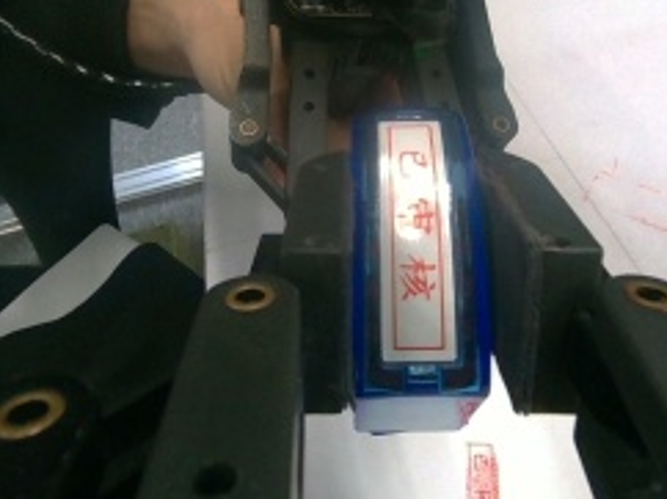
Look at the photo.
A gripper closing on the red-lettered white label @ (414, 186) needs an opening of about 1.0 cm.
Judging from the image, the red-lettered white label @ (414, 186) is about 3.7 cm long.
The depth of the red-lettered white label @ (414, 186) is 9.2 cm.
